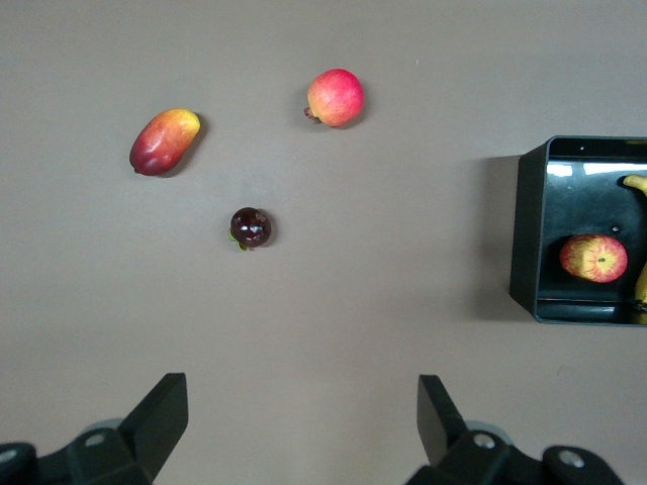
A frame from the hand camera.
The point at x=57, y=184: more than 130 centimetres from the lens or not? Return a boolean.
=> False
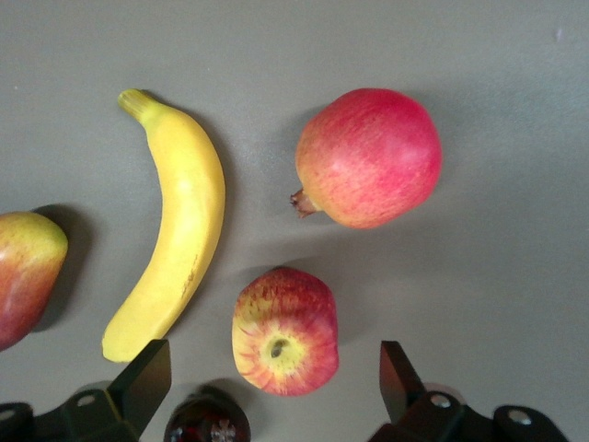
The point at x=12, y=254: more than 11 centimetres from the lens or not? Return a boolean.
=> True
